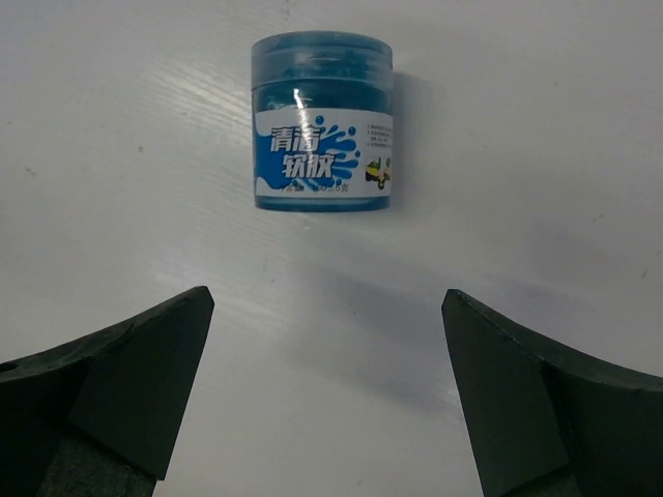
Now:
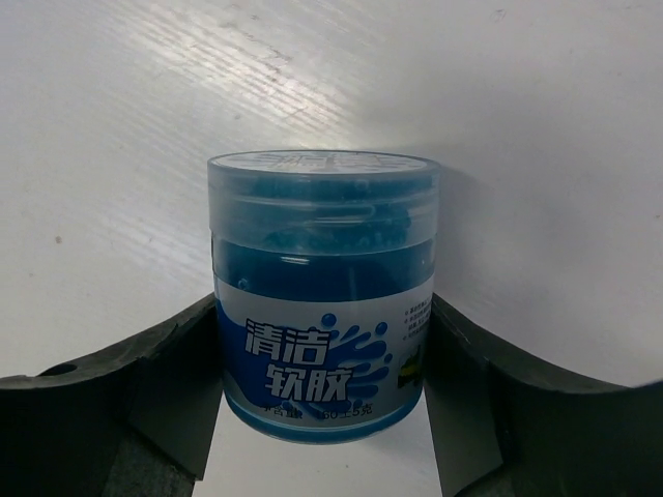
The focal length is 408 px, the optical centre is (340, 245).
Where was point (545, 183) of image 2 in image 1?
[474, 67]
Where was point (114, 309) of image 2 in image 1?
[178, 198]
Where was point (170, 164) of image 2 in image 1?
[218, 84]
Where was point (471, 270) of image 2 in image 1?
[431, 137]
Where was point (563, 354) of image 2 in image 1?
[508, 197]
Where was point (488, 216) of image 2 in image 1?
[437, 96]
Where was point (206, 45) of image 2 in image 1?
[241, 1]
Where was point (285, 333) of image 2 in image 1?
moved
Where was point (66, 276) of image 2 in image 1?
[145, 176]
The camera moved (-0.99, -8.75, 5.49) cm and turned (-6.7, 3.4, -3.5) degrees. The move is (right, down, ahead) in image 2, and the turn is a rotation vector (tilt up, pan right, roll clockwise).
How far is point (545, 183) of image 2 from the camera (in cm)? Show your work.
Match in image 1: (474, 67)
Lens distortion: small
Without the rotation = (474, 67) rotated by (6.7, -3.4, 3.5) degrees = (467, 19)
Shift in y = 19 - 183 = -164 px
Pixels from centre = 19 - 245 = -226 px
Depth = (focal length × move down - pixels from centre × move ahead) / shift = (408 × (-8.75) - (-226) × 5.49) / (-164) = (-3570 - (-1240.74)) / (-164) = -2329.26 / (-164) = 14.2 cm
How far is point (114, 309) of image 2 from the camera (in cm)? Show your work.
Match in image 1: (178, 198)
Lens distortion: small
Without the rotation = (178, 198) rotated by (6.7, -3.4, 3.5) degrees = (150, 136)
Shift in y = 136 - 309 = -173 px
Pixels from centre = 136 - 245 = -109 px
Depth = (focal length × move down - pixels from centre × move ahead) / shift = (408 × (-8.75) - (-109) × 5.49) / (-173) = (-3570 - (-598.41)) / (-173) = -2971.59 / (-173) = 17.2 cm
